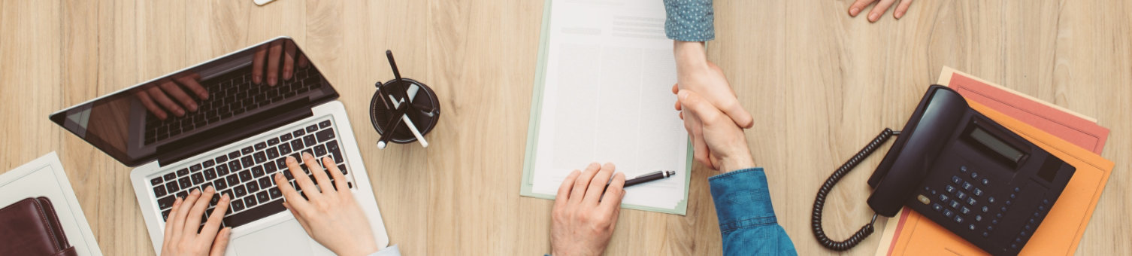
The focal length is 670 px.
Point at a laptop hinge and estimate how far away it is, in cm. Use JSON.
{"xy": [233, 132], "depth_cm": 92.1}
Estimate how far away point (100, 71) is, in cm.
97.8
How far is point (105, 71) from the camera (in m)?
0.978
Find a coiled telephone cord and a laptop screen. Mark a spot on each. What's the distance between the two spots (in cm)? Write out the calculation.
Coiled telephone cord: pixel (830, 187), depth ~ 90.7 cm
Laptop screen: pixel (199, 103), depth ~ 87.7 cm
Difference in the image plane ~ 84.2 cm
Depth difference = 90.7 - 87.7 = 3.0 cm
Distance = sqrt(difference in the image plane**2 + depth difference**2) = sqrt(84.2**2 + 3.0**2) = 84.3 cm
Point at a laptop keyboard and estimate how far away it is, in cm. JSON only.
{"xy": [252, 173], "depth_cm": 92.9}
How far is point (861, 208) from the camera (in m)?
0.919
